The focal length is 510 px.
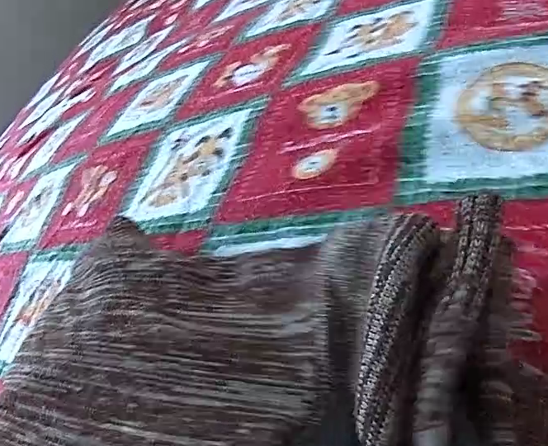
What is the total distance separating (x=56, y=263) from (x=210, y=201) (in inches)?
5.06

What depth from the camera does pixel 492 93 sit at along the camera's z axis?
0.634 feet

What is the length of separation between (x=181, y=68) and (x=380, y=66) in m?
0.214

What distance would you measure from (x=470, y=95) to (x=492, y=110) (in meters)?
0.016

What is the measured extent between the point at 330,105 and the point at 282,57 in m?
0.089

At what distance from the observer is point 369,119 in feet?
0.734

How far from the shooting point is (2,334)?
0.300 metres

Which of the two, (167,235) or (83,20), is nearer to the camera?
(167,235)

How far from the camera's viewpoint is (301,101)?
266 millimetres

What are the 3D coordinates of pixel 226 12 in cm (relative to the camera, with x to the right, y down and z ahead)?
(-5.6, -20.9, 48.1)

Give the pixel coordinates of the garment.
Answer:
(412, 367)

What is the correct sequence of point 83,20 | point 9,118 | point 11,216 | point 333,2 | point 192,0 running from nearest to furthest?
point 333,2
point 11,216
point 192,0
point 9,118
point 83,20

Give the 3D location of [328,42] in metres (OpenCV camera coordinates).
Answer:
(0.029, -0.112, 0.302)

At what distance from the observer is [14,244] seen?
38.1cm

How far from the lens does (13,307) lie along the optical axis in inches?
12.20

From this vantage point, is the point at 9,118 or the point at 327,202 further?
the point at 9,118

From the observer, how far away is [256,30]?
0.384 meters

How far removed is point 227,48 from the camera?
387mm
